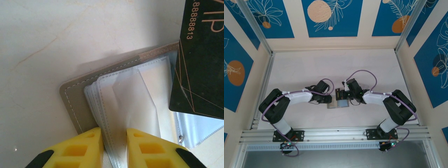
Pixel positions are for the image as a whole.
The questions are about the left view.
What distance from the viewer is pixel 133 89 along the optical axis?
0.304ft

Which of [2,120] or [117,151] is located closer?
[2,120]

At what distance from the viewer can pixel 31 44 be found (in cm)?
7.2

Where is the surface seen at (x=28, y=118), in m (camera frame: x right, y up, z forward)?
(-0.048, -0.020, 0.078)

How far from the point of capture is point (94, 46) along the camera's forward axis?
8.5 cm

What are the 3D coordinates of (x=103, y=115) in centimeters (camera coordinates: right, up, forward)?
(-0.5, -1.9, 8.6)

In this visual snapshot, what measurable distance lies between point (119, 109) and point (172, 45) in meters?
0.066

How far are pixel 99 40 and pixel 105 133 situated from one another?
59 mm

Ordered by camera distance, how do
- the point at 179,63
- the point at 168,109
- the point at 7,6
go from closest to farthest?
1. the point at 7,6
2. the point at 179,63
3. the point at 168,109

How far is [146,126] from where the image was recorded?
10.1cm

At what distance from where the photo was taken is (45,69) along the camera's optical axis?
7.7cm

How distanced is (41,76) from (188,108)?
0.334 feet

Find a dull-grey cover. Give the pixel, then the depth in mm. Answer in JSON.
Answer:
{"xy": [75, 105], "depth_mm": 87}

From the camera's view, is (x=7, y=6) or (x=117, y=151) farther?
(x=117, y=151)

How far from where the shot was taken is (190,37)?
79 millimetres

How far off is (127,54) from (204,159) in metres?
0.156

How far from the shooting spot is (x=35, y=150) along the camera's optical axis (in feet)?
0.269

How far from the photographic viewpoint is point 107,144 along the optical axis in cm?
9.3
